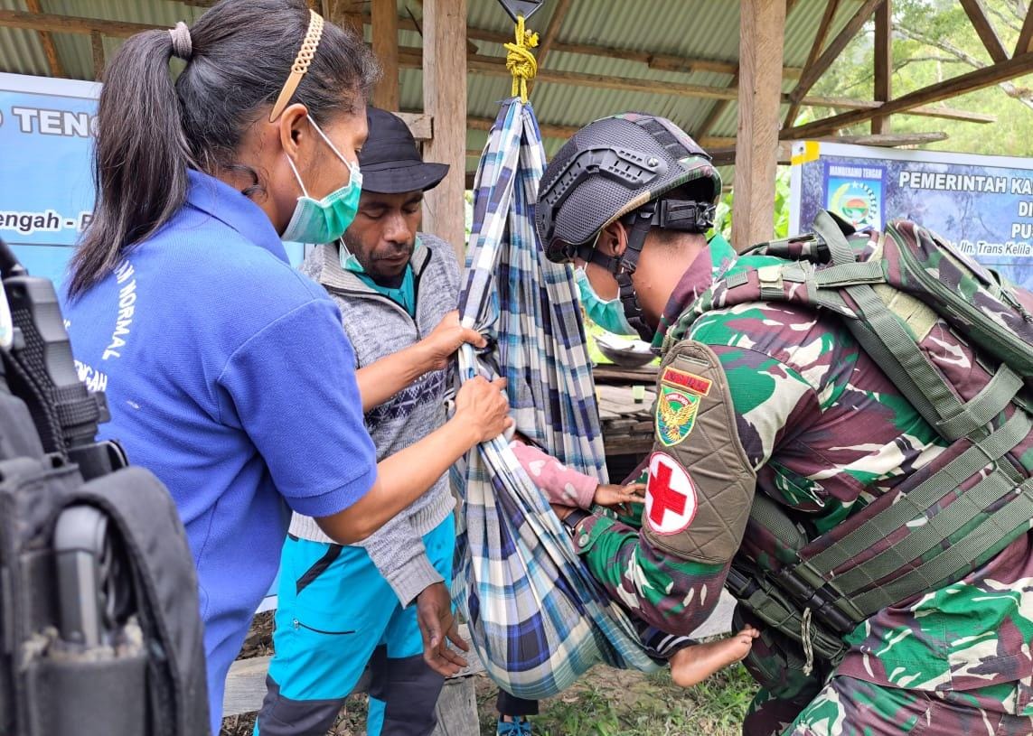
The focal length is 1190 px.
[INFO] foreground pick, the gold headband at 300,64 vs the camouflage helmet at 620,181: The gold headband
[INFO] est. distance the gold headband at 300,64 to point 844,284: 2.4 feet
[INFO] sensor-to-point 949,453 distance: 5.1 feet
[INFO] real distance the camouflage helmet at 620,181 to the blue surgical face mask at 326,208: 1.5 feet
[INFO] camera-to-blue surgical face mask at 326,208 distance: 5.1 feet
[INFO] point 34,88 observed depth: 7.5 feet
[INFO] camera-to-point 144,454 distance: 4.3 feet
